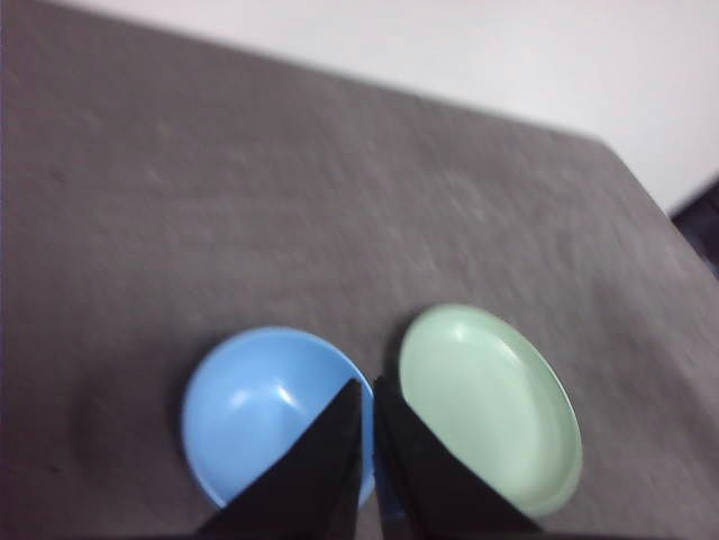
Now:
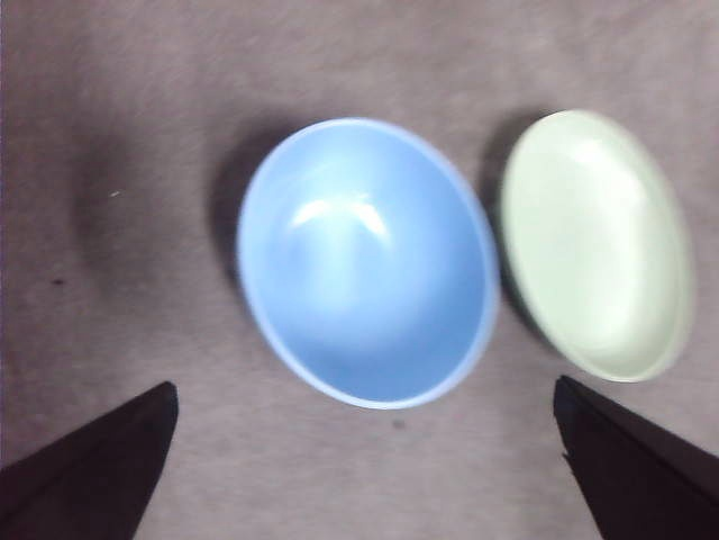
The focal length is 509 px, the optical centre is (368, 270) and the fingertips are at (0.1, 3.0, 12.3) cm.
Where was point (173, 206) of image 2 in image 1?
[141, 409]
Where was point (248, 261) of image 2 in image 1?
[191, 441]
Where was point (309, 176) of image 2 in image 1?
[240, 374]
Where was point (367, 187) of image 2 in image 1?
[287, 376]
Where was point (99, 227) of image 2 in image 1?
[86, 429]
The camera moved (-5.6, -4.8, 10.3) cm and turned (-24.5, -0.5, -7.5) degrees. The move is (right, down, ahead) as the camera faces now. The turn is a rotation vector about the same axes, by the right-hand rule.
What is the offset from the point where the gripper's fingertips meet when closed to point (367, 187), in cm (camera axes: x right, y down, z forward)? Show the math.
In image 1: (287, 376)
Lens distortion: small
Without the rotation = (287, 376) rotated by (24.5, 0.5, 7.5) degrees = (292, 144)
Disparity in x = 292 - 367 = -75 px
Pixels from centre = 292 - 368 = -76 px
Depth = (focal length * move right - pixels from centre * move ahead) / disparity = (509 * (-5.6) - (-76) * 10.3) / (-75) = (-2850.4 - (-782.8)) / (-75) = -2067.6 / (-75) = 27.6 cm
Right of the camera = (x - centre x) * depth / focal length = (367 - 368) * 27.6 / 509 = -0.1 cm
Down from the camera = (y - centre y) * depth / focal length = (187 - 270) * 27.6 / 509 = -4.5 cm
From the fingertips = (right, down, depth) - fingertips = (-0.1, -4.5, 27.6) - (0.1, 3.0, 12.3) = (-0.2, -7.5, 15.3) cm
Between the fingers? no
